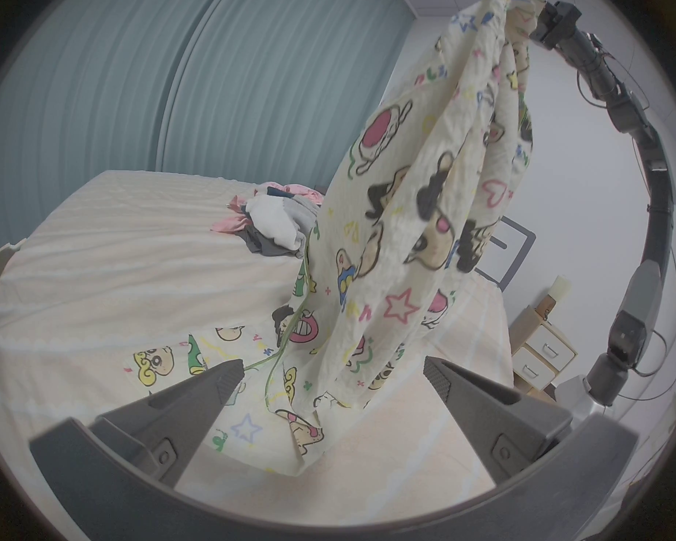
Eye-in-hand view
**Report the point-to-point distance between the spot at (339, 401) and the spot at (365, 148). Report lengths in centimeters. Answer in JSON.**
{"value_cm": 23.3}

**Report the point-to-point distance between the spot at (327, 265) and the spot at (292, 395). Report lengths in centimeters. Answer in JSON.**
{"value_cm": 12.8}

**Report the point-to-point distance between the spot at (474, 152) and the spot at (249, 252). Report lengths in centimeters. Answer in JSON.**
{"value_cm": 38.4}

**quick check: the spot at (474, 152) or the spot at (339, 401) closer to cam? Answer in JSON.**
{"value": "spot at (474, 152)"}

**The spot at (424, 266) or the spot at (327, 265): which one is nearer the camera? Answer in JSON.**
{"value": "spot at (424, 266)"}

**For this image, is the camera closer to the spot at (292, 395) or not, when compared with the spot at (249, 252)? Answer in JSON.**
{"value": true}

**What is the depth value of the spot at (365, 148), in centimeters? Answer in JSON.**
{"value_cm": 12.3}

